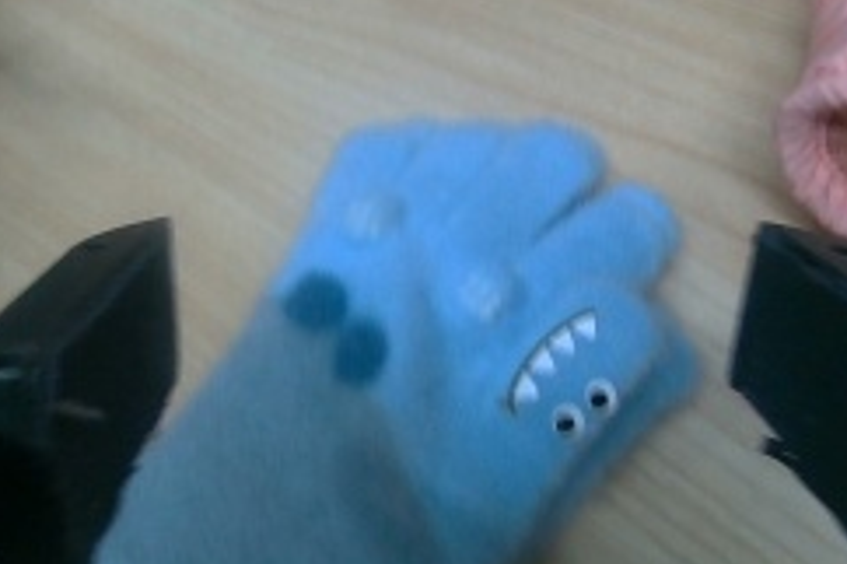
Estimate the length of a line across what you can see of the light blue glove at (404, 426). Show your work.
Actual size ≈ 7.6 cm
Edge pixels: (249, 326), (558, 526)
Size in pixels = √((558 − 249)² + (526 − 326)²) = 368 px
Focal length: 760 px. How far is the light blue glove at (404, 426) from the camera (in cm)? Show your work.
Depth = focal length × actual size / size in pixels = 760 × 7.6 / 368 = 15.7 cm
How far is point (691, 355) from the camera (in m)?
0.153
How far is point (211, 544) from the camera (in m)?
0.141
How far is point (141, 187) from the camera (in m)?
0.207
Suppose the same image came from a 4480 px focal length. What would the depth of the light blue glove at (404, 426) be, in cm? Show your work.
Depth = focal length × actual size / size in pixels = 4480 × 7.6 / 368 = 92.5 cm
